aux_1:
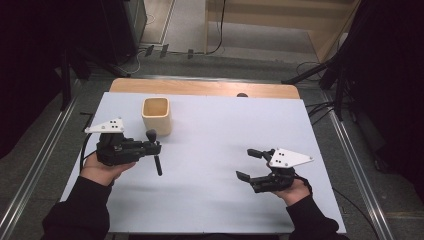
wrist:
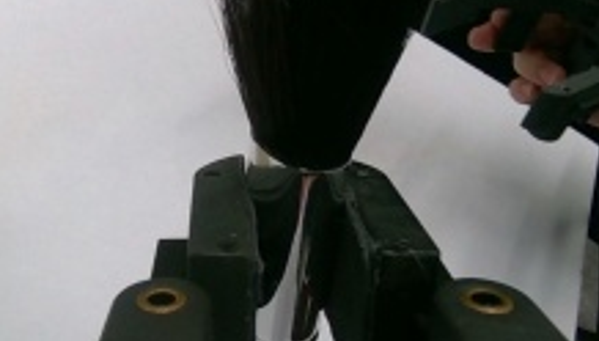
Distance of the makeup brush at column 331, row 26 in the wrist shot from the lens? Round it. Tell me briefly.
Around 8cm.

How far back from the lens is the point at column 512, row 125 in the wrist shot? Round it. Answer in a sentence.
I'd say 54cm.

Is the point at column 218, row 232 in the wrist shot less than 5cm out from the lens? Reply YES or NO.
NO

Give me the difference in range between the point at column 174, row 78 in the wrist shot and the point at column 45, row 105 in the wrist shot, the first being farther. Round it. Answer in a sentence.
It's 7cm farther away.

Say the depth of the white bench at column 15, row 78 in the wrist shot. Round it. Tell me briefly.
33cm from the camera.

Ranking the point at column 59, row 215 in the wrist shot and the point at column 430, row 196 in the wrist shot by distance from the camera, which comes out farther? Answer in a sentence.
The point at column 430, row 196 in the wrist shot is the more distant one.

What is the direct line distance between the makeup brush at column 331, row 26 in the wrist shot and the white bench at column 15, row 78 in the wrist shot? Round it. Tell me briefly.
About 31cm.

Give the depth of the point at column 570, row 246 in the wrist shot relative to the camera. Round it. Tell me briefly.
About 45cm from the camera.

